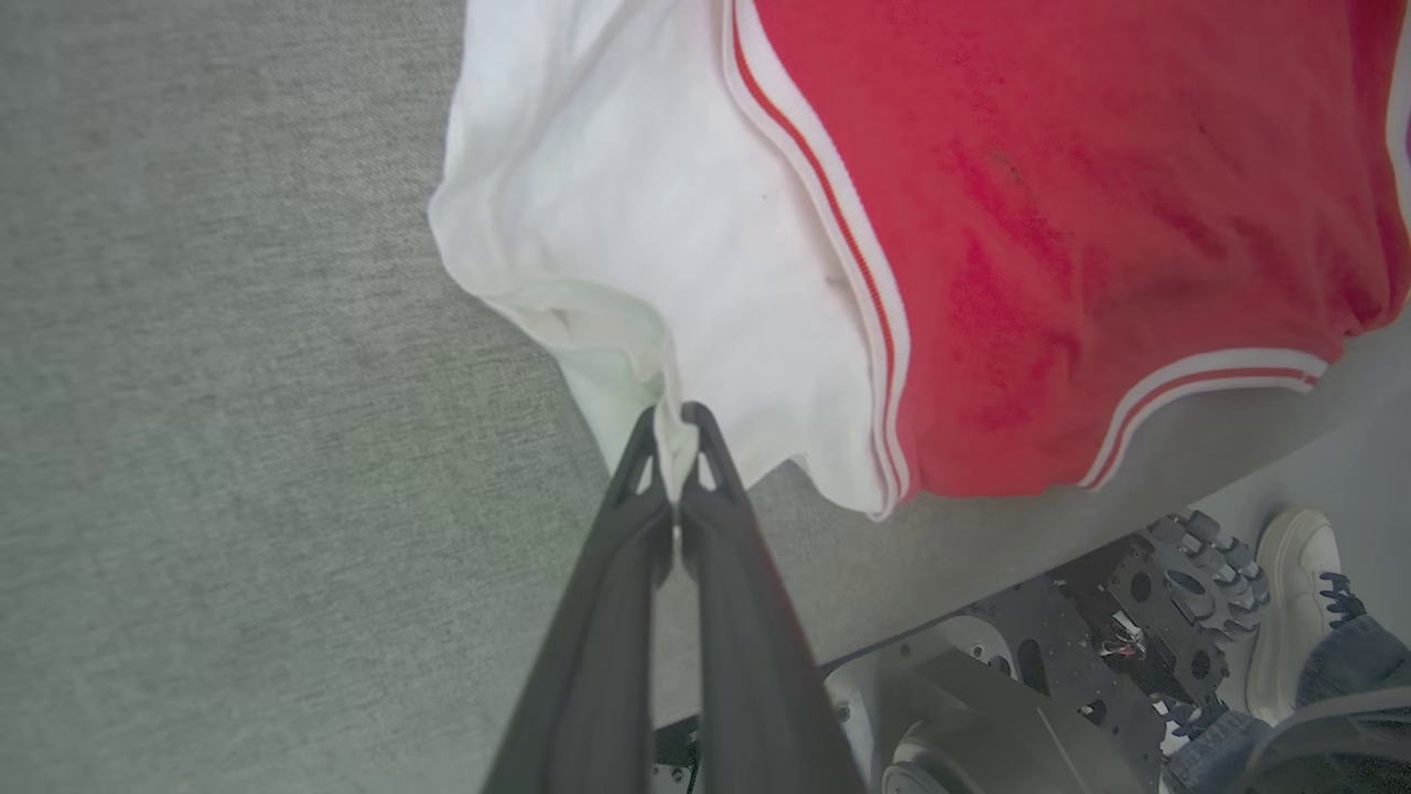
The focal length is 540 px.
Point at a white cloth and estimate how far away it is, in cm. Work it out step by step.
Position in the image: (624, 218)
Edges: (521, 327), (806, 196)
Apparent size = sqrt((806 - 521)**2 + (327 - 196)**2) = 314 px
Real size ~ 8.0 cm
Distance from the camera = focal length * real size / apparent size = 540 * 8.0 / 314 = 13.8 cm
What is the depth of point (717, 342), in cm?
13.6
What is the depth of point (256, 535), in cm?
11.5
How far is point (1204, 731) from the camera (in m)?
0.54
